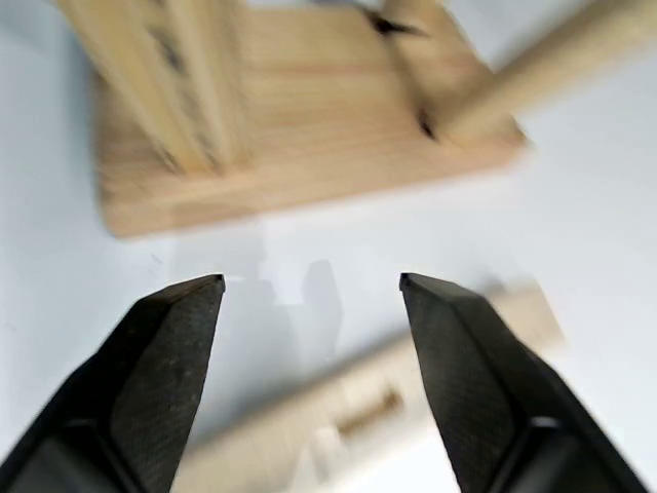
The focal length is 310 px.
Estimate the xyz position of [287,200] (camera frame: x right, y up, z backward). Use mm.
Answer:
(-19, 35, -170)

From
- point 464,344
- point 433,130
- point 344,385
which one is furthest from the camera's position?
point 433,130

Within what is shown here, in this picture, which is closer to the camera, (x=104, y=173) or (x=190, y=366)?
(x=190, y=366)

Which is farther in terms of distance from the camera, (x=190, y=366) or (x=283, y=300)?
(x=283, y=300)

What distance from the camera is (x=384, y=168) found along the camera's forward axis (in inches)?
7.21

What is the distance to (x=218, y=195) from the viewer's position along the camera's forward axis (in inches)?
6.21

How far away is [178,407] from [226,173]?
0.388 ft

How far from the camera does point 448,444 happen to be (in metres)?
0.071

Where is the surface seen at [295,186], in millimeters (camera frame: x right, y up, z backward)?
(-15, 42, -169)

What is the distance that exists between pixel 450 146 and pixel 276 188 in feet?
0.381

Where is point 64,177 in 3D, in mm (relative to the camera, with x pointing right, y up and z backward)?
(-125, 42, -150)

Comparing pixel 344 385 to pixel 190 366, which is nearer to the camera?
pixel 190 366

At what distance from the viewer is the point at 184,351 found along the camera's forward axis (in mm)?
75

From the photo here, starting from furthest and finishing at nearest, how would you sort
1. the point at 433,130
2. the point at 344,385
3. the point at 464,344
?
1. the point at 433,130
2. the point at 344,385
3. the point at 464,344

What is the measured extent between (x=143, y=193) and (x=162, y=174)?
1.3 centimetres

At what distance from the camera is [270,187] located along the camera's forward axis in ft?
0.542

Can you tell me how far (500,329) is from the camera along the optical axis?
0.062 metres

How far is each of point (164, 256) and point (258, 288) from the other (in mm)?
47

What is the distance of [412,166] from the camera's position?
0.617ft

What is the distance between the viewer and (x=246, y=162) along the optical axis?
0.529ft

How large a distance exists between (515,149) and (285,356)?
0.201 metres

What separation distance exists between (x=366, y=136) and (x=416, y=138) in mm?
33

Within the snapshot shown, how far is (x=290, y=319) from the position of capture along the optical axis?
0.498 ft
